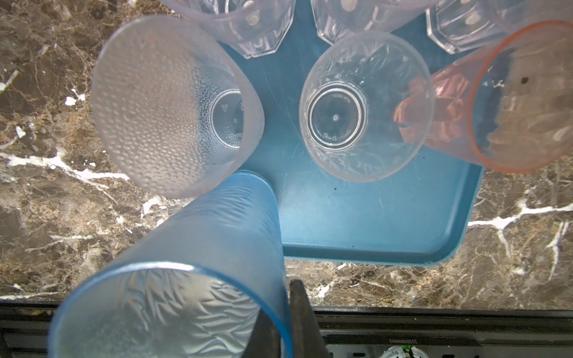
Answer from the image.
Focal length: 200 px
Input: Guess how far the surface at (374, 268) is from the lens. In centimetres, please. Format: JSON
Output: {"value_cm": 23.3}
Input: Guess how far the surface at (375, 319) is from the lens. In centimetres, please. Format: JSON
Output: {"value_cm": 25.0}
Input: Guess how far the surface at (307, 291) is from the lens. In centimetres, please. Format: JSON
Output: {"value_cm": 24.1}
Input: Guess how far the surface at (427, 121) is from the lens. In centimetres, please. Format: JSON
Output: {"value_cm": 11.0}
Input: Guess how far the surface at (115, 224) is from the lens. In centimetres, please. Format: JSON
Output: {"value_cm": 22.2}
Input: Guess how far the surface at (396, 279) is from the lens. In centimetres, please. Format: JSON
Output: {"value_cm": 23.7}
